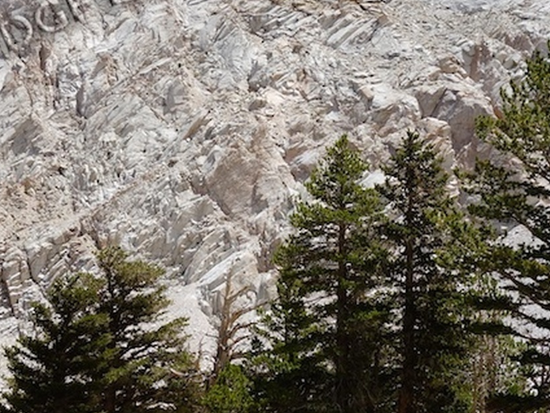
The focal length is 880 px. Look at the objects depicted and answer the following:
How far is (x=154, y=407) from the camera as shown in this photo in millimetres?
35549

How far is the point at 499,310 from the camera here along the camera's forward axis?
2085cm

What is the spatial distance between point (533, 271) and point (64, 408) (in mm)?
17524

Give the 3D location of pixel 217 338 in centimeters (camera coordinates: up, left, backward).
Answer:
(-532, 239, -3678)

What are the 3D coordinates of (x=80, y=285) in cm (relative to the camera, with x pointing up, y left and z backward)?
(-295, 736, -3329)

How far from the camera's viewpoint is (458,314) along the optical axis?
25.7m

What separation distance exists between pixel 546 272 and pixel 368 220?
25.3 ft

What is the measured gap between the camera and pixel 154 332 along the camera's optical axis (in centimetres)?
3625

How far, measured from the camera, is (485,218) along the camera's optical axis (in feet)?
68.9

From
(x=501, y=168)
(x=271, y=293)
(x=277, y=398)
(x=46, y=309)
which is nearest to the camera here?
(x=501, y=168)

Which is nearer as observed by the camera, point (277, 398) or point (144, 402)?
point (277, 398)

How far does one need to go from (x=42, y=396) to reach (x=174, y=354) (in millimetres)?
7061

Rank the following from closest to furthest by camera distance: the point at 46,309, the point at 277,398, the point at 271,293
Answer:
the point at 277,398
the point at 46,309
the point at 271,293

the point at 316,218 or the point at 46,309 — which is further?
the point at 46,309

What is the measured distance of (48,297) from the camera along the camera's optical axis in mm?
33708

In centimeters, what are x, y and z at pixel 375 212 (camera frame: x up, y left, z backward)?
(-12, -285, -2593)

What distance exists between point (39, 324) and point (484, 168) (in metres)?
18.7

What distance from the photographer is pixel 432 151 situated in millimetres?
26660

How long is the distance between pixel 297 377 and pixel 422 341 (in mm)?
3663

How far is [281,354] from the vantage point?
25.4m

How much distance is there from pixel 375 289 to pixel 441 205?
4.18m

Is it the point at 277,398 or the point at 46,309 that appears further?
the point at 46,309

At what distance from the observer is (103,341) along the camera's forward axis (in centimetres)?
3166
